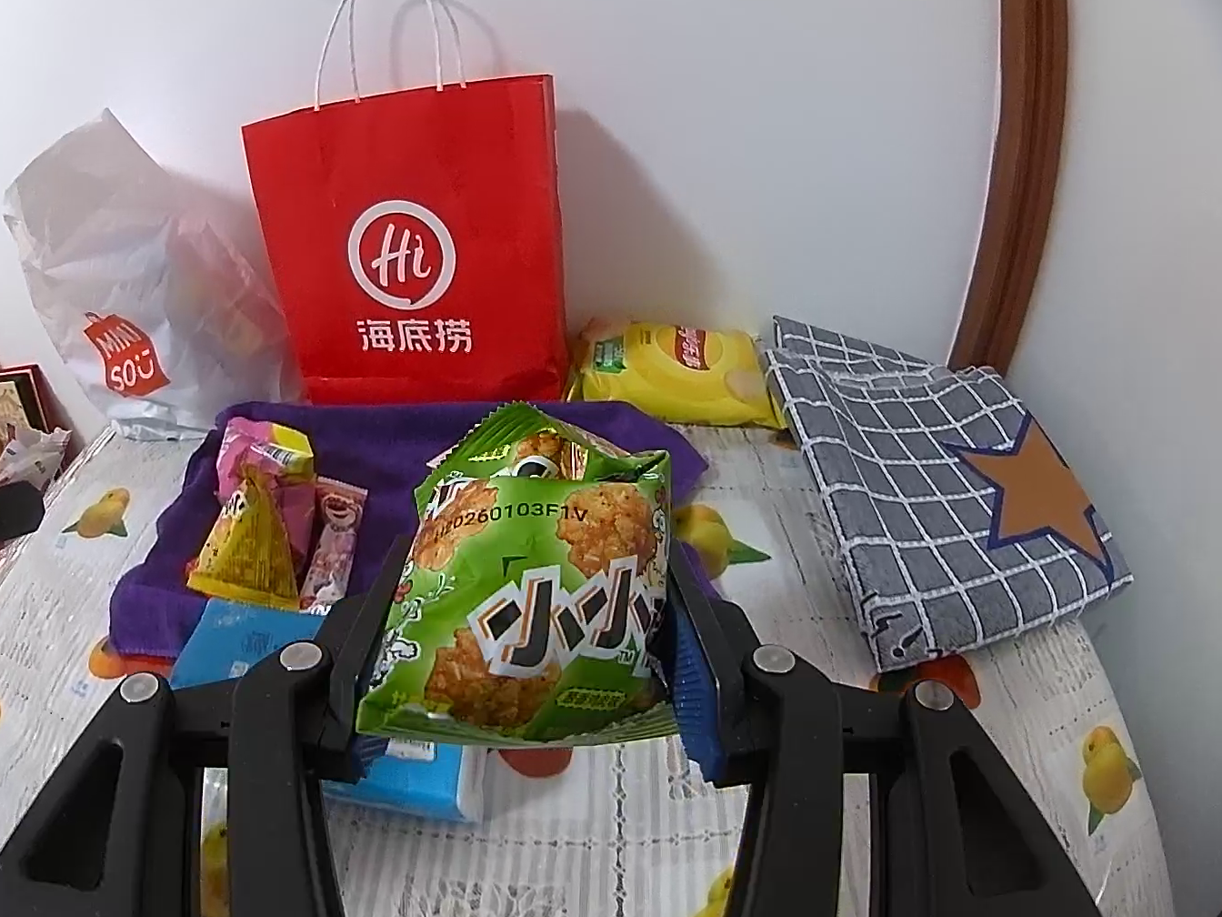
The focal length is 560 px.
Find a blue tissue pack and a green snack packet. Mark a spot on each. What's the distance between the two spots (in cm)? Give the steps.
Blue tissue pack: pixel (417, 777), depth ≈ 18.1 cm
Green snack packet: pixel (534, 579), depth ≈ 7.8 cm
Difference across the image ≈ 12.8 cm
Depth difference = 18.1 - 7.8 = 10.3 cm
Distance = √(difference across the image² + depth difference²) = √(12.8² + 10.3²) = 16.4 cm
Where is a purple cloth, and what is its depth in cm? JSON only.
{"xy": [377, 448], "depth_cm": 43.5}
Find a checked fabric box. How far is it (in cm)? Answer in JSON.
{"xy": [973, 539], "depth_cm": 29.1}
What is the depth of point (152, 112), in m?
0.41
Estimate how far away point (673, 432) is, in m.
0.40
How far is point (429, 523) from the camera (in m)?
0.09
